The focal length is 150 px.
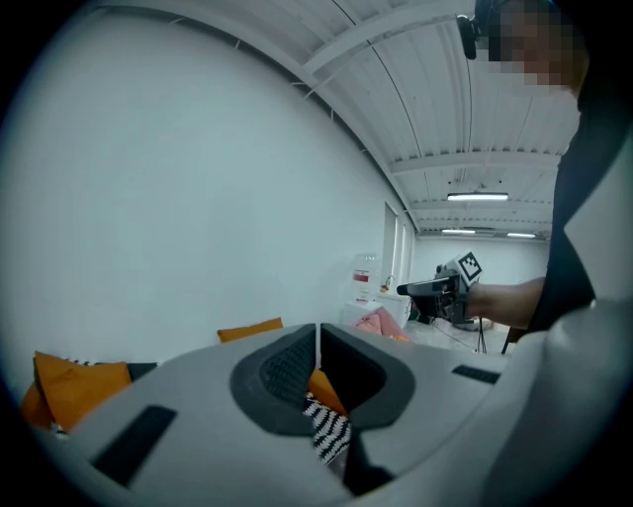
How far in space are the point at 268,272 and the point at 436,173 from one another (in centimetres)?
316.6

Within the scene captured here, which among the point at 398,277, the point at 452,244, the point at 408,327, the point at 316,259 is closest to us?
the point at 316,259

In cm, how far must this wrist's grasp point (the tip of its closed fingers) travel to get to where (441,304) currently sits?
36.1

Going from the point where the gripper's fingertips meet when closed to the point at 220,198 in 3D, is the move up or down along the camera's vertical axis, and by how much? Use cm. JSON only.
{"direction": "up", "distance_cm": 32.9}

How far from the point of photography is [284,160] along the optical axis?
3.075ft

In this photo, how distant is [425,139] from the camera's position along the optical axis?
1.44m

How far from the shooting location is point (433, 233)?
5273mm

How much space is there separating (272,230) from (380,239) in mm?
1942

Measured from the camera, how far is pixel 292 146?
97.7 cm

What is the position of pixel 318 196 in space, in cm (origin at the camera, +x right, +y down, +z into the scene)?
(1.6, -47.3, 121.5)

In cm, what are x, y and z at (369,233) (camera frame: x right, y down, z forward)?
(72.4, -26.8, 199.3)

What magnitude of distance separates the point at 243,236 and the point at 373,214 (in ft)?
6.14

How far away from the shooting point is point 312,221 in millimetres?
1160

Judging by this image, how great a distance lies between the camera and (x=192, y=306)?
0.57 m

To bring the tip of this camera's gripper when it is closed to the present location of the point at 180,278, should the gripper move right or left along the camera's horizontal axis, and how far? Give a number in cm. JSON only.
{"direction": "left", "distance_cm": 62.7}

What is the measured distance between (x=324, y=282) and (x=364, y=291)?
0.39 meters

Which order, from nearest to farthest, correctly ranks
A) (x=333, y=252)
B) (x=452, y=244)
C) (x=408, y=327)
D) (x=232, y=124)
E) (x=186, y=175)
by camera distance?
1. (x=186, y=175)
2. (x=232, y=124)
3. (x=333, y=252)
4. (x=408, y=327)
5. (x=452, y=244)

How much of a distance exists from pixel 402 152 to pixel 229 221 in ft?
8.19

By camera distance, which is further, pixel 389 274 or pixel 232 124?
pixel 389 274

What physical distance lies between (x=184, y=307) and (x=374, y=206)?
93.29 inches

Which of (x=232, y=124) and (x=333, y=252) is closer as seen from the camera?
(x=232, y=124)

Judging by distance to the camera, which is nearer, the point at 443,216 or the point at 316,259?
the point at 316,259

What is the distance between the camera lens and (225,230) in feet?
2.27

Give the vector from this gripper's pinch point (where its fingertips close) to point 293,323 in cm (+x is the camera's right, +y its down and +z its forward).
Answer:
(-18.6, 47.7, 93.8)

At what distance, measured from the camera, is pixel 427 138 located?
4.609 feet

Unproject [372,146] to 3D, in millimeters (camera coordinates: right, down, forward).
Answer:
(712, -1373, 1621)

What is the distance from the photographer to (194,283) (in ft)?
1.91
